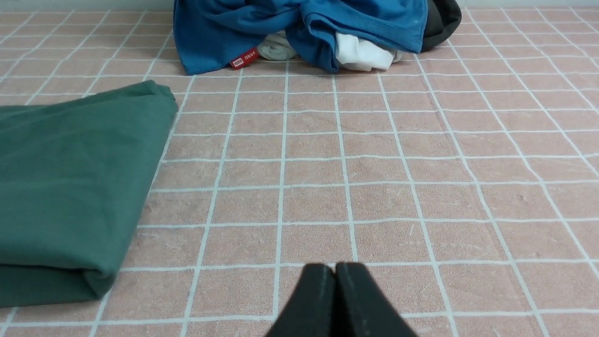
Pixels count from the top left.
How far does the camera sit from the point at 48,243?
29.6 cm.
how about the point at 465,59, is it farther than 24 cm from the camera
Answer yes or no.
Yes.
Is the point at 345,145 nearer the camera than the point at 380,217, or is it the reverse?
The point at 380,217.
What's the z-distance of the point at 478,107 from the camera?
50.0 cm.
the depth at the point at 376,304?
9.4 cm.
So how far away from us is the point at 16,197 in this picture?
33.6 cm.
